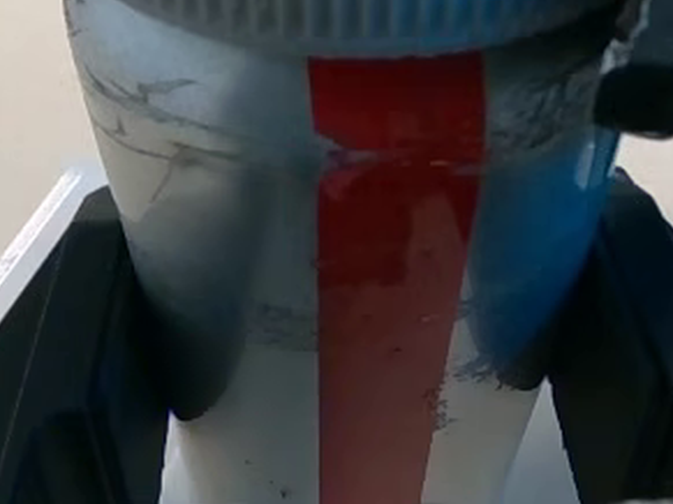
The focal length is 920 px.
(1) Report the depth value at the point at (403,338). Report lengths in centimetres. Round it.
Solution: approximately 9 cm
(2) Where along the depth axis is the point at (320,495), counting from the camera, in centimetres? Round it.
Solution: approximately 12 cm
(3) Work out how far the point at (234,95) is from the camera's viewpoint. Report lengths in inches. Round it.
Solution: approximately 3 in
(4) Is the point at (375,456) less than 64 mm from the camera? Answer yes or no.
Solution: no
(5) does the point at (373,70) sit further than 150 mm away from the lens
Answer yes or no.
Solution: no
